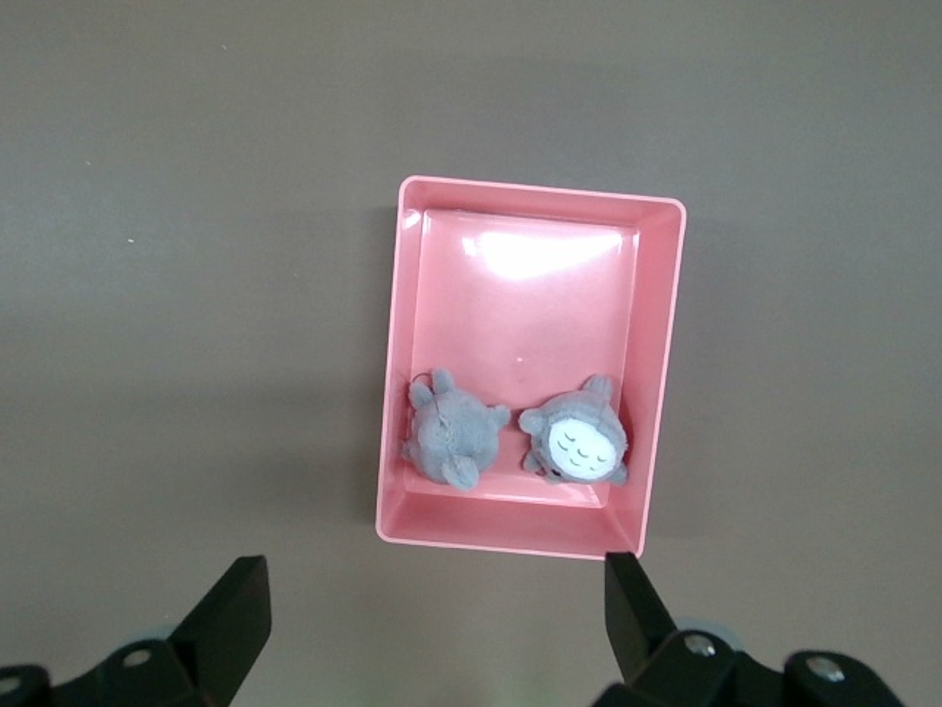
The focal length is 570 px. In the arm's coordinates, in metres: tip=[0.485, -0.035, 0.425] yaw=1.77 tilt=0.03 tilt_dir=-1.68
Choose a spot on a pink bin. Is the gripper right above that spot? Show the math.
Pink bin: at (532, 296)
Going straight down, the gripper lands at: (473, 369)
Gap right in the picture ≈ 0.061 m
Gap up in the picture ≈ 0.074 m
Picture right, in the arm's axes = (cos(yaw), sin(yaw)) = (cos(1.77), sin(1.77)) = (-0.198, 0.980)
Picture up, in the arm's axes = (-sin(yaw), cos(yaw)) = (-0.980, -0.198)
Move = gap right × picture right + gap up × picture up = 0.061 × (-0.198, 0.980) + 0.074 × (-0.980, -0.198) = (-0.085, 0.045) m
Goal = tip + move = (0.485, -0.035) + (-0.085, 0.045) = (0.400, 0.010) m
Length of the move = √((-0.085)² + 0.045²) = 0.096 m
Lined up (within 0.02 m)? 0.096 ≥ 0.02, so no
